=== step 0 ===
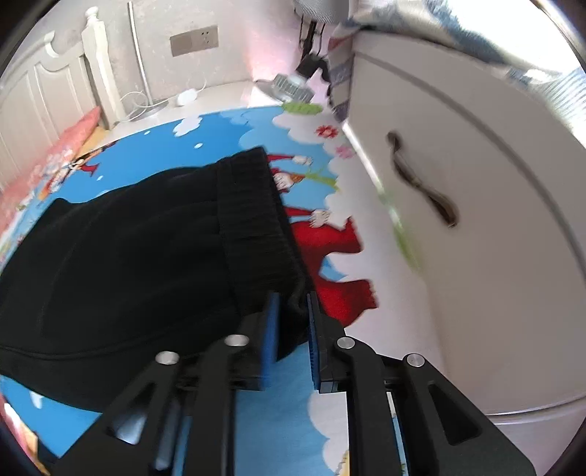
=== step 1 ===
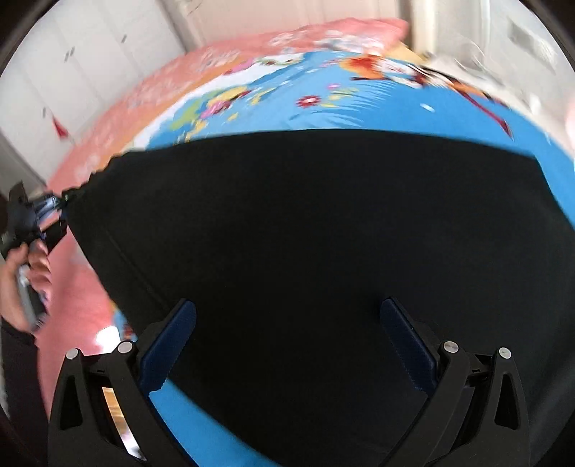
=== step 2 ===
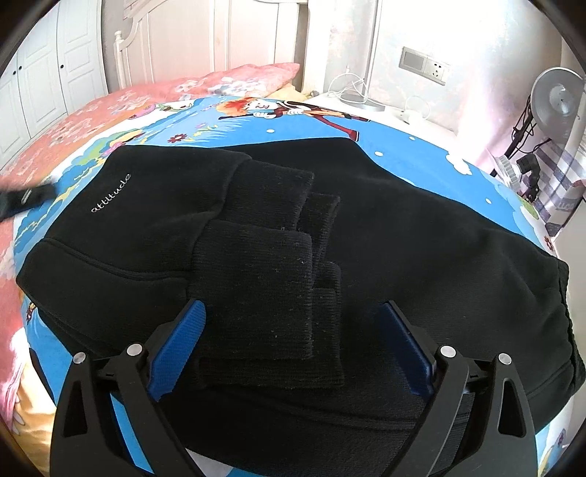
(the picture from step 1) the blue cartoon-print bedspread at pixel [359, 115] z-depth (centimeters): 22
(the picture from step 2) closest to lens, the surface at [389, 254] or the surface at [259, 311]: surface at [259, 311]
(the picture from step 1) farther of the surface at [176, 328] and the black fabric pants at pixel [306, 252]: black fabric pants at pixel [306, 252]
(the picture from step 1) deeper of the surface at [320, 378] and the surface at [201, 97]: surface at [201, 97]
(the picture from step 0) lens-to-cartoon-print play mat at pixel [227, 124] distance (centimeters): 35
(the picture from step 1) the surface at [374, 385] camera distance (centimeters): 9
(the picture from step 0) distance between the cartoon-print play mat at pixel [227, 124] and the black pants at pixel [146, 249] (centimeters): 29
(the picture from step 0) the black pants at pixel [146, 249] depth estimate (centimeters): 15
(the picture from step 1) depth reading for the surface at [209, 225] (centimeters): 15
